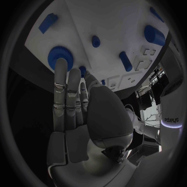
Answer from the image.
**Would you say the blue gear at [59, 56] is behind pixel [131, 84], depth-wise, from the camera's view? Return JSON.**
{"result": false}

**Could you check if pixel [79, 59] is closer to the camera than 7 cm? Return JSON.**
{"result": false}

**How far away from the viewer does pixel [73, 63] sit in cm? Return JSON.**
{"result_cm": 12.3}

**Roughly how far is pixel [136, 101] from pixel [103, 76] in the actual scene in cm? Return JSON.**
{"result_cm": 172.3}

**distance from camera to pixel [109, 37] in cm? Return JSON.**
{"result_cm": 7.0}

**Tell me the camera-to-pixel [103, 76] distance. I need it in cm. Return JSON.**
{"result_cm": 18.9}

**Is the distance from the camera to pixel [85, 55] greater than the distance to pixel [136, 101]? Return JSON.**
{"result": false}

